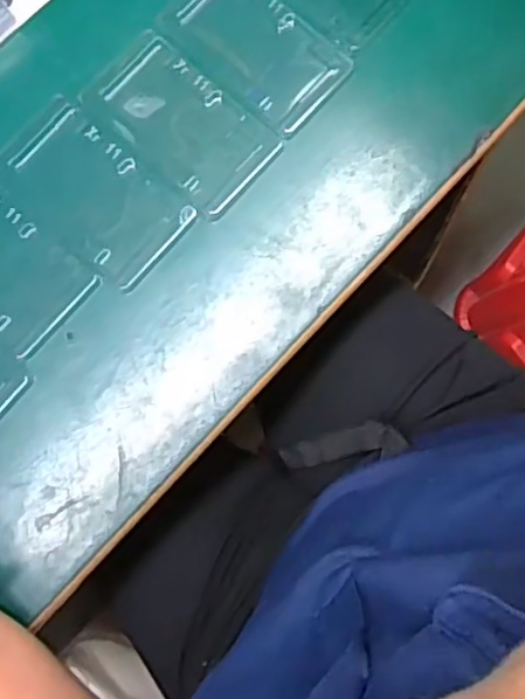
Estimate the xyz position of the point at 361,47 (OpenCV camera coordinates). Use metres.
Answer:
(0.071, -0.215, 0.487)

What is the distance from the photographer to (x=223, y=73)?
477 mm

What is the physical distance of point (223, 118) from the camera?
0.476m

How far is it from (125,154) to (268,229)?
10.9 cm

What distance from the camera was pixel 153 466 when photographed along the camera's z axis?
45.6 cm

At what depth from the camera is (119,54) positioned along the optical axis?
47.7 centimetres

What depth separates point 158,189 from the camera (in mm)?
471

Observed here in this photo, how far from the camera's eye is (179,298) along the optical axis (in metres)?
0.466

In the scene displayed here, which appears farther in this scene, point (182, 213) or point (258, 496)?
point (258, 496)

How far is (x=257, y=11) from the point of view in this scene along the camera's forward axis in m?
0.484

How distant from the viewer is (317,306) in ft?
1.542

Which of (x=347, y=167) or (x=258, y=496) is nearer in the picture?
(x=347, y=167)

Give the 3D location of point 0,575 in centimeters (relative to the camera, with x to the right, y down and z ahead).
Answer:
(-15.9, 13.6, 44.7)

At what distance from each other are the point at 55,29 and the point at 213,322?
243 millimetres

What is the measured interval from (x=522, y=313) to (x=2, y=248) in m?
0.802

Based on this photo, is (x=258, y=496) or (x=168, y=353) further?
(x=258, y=496)

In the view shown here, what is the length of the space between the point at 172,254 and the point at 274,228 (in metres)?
0.071

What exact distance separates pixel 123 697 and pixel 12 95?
531 millimetres

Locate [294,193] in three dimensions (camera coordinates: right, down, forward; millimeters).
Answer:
(22, -107, 476)

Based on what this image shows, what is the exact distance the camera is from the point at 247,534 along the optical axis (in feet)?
1.962

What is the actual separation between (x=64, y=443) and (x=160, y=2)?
0.311 metres
